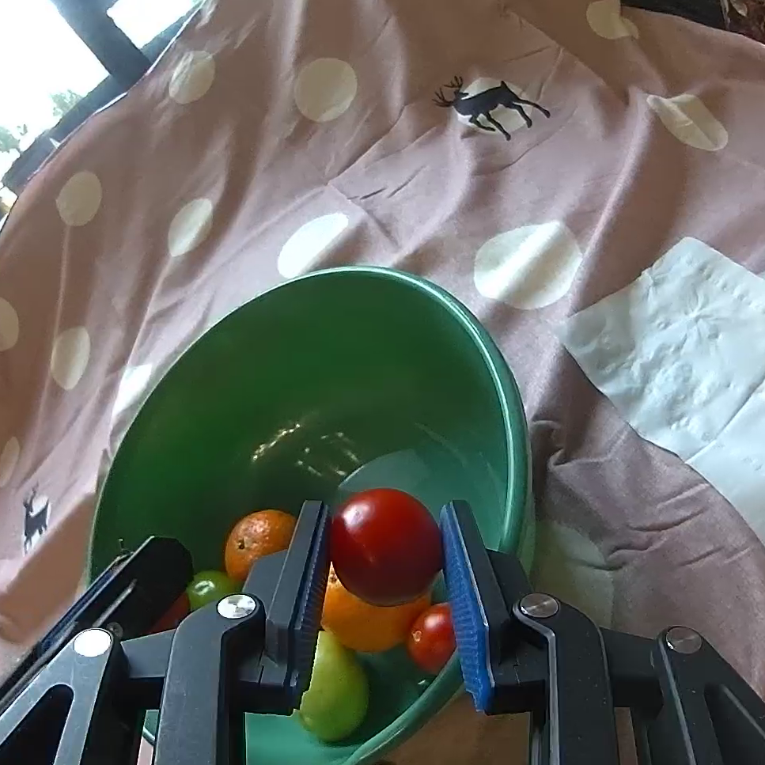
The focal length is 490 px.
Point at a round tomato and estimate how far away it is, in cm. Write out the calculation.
Position in the image: (386, 540)
Edge pixels: (358, 493), (412, 599)
Size in the image = √((412 - 358)² + (599 - 493)²) = 119 px
Physical size ≈ 2.9 cm
Distance from the camera = focal length × physical size / size in the image = 490 × 2.9 / 119 = 11.9 cm
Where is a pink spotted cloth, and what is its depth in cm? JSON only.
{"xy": [285, 141], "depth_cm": 43.3}
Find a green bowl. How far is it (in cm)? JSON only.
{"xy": [346, 380], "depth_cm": 23.7}
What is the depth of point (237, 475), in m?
0.25
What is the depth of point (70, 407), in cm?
44.0
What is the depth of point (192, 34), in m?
0.43
